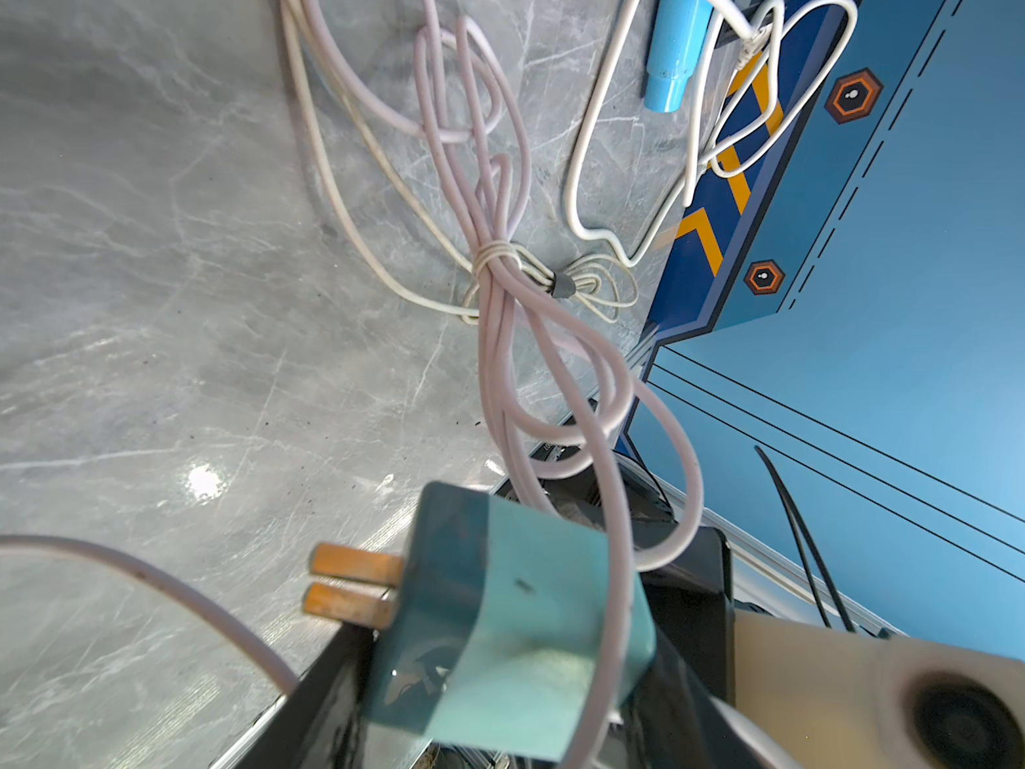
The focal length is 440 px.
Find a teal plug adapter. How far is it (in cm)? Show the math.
Position in the image: (483, 538)
Opposite edges: (397, 597), (594, 658)
Span in the image = √((594 − 397)² + (658 − 597)²) = 206 px
True span ≈ 3.5 cm
Distance from the camera = focal length × true span / span in the image = 440 × 3.5 / 206 = 7.5 cm
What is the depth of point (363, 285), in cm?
19.4
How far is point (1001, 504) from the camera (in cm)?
54.6
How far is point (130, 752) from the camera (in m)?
0.207
